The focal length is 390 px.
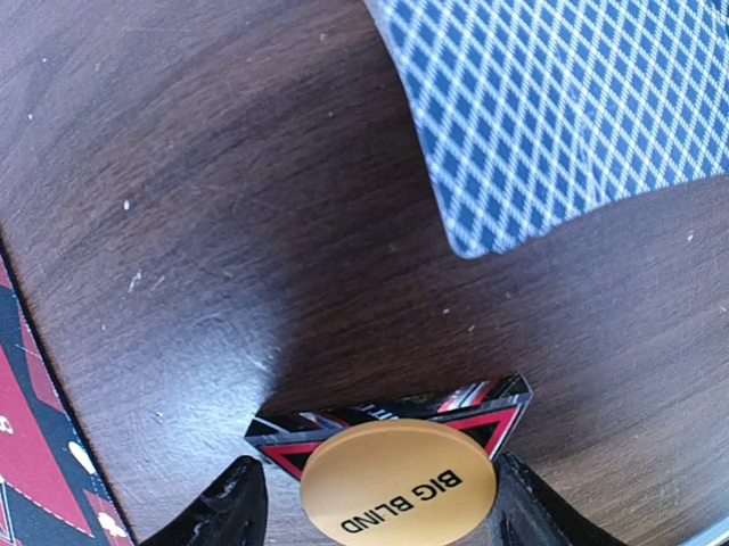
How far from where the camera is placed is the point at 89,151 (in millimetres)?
78

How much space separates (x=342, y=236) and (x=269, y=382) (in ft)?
0.13

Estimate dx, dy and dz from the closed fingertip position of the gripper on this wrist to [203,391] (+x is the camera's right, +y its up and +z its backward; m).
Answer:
(-0.046, 0.022, -0.001)

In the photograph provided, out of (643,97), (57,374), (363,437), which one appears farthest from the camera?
(57,374)

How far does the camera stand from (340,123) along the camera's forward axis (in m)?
0.07

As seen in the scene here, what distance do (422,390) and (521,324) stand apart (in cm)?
2.8

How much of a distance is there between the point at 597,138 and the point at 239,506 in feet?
0.34

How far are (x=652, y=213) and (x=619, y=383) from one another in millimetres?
46

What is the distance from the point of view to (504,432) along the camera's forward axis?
3.15 inches

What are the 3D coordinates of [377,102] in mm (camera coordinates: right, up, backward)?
(2, 34, -73)

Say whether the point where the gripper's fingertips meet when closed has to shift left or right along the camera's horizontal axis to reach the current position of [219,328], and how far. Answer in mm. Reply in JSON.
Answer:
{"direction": "left", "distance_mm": 38}

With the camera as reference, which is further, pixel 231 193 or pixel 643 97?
pixel 231 193

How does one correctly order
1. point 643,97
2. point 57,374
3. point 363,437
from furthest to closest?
point 57,374, point 363,437, point 643,97

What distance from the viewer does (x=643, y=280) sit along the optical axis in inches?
3.12

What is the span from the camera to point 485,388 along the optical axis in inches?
3.34

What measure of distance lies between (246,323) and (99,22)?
89 mm

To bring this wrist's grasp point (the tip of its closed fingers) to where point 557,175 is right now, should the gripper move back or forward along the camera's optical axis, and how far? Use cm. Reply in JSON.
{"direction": "back", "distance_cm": 4.5}

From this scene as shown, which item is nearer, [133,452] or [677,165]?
[677,165]

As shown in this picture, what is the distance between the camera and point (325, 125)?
0.07 metres

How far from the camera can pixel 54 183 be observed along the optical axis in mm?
80

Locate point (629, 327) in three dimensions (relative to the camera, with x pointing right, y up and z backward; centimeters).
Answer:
(6.6, -1.5, -8.2)

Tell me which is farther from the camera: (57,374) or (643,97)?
(57,374)

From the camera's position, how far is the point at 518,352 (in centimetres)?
8.5

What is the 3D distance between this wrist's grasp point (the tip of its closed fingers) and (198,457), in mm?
54

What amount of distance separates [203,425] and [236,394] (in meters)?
0.02

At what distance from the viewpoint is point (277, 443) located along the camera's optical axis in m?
0.08

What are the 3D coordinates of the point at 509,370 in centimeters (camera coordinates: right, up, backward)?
(3.3, -2.4, -8.7)
